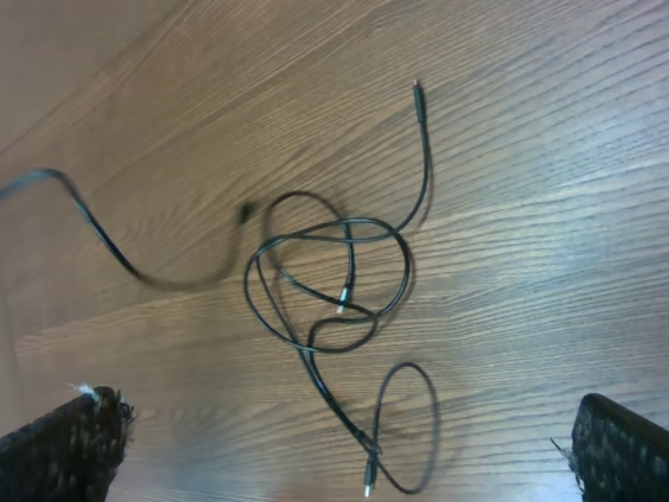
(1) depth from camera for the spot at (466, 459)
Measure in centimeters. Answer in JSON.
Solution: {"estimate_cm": 42.4}
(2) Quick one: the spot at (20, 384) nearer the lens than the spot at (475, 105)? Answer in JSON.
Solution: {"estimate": false}
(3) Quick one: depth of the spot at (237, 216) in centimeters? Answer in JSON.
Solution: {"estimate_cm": 57.4}
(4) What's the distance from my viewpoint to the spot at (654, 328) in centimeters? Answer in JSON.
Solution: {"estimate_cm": 33.0}
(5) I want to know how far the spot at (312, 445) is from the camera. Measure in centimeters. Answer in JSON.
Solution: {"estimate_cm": 53.0}
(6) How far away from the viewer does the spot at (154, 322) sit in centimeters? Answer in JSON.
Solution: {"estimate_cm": 68.8}
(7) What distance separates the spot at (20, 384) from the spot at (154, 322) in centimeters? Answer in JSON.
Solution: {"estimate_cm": 50.4}
